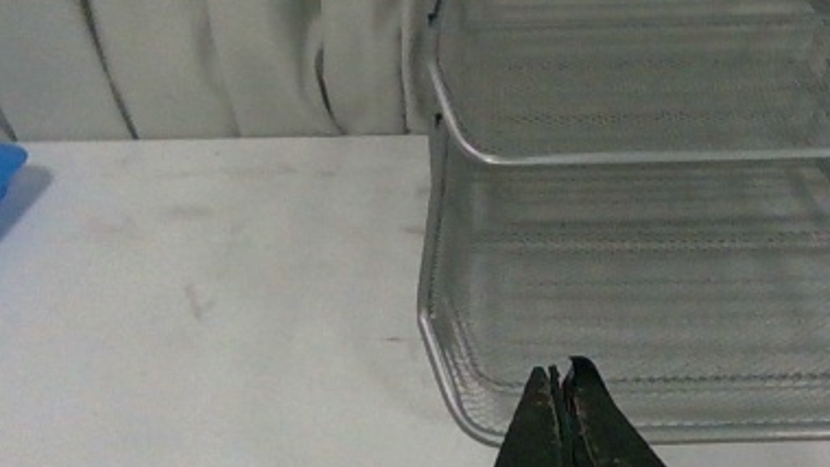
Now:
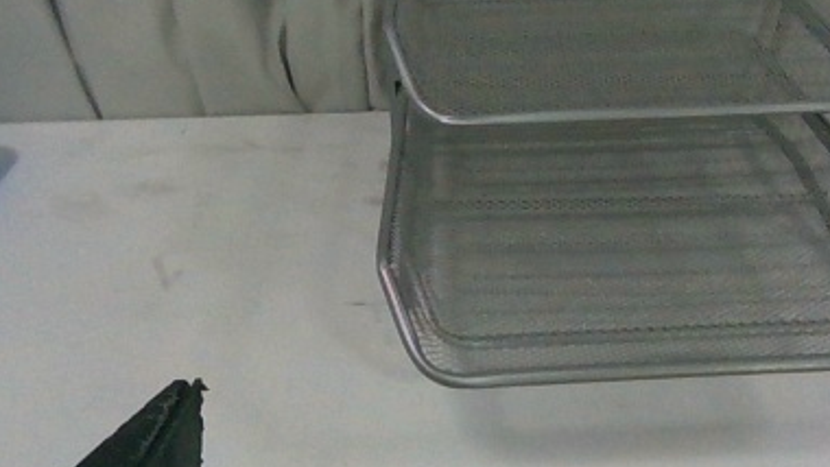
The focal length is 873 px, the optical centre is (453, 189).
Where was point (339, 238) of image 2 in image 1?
[375, 269]
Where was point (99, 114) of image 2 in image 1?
[134, 134]
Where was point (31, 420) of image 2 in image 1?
[60, 455]
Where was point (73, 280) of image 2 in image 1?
[105, 307]
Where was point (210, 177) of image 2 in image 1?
[245, 202]
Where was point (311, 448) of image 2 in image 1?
out of view
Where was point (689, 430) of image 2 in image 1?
out of view
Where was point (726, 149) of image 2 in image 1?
[774, 180]
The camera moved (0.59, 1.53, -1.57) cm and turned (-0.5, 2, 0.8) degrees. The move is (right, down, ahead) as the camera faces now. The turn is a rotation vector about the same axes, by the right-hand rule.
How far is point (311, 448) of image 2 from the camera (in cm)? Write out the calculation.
Same point in image 1: out of view, so can't triangulate
Estimated depth ≈ 44.0 cm
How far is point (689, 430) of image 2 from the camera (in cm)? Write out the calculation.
Same point in image 1: out of view, so can't triangulate
Estimated depth ≈ 44.3 cm
